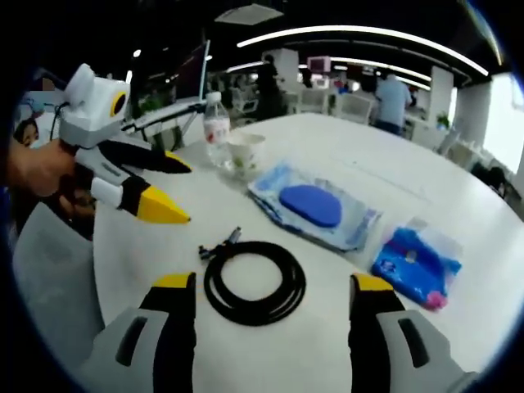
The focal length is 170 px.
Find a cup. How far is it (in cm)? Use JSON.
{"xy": [246, 146], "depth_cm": 29.3}
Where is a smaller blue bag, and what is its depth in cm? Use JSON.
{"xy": [408, 262], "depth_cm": 15.9}
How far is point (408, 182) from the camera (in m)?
0.33
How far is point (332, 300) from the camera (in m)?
0.15
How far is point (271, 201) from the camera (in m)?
0.28
